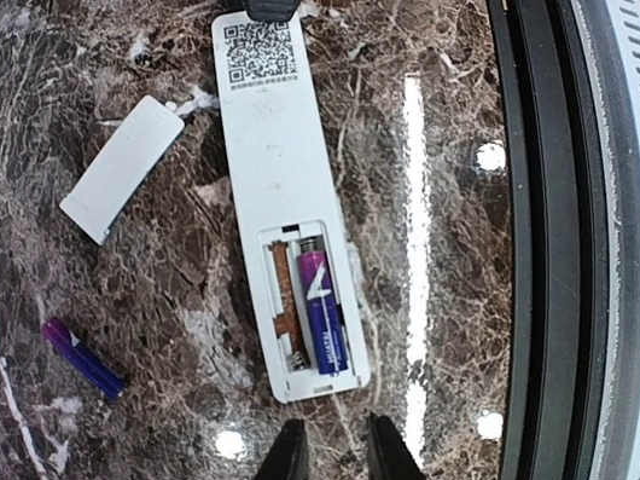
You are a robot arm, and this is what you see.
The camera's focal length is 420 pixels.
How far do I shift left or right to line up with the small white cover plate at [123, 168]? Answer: left: 0.087m
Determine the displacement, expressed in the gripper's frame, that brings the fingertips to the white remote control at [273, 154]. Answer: left: 0.022m, up: 0.048m, forward: 0.076m
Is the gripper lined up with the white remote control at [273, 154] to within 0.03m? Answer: nope
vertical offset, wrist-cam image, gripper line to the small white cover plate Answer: up: 0.041m
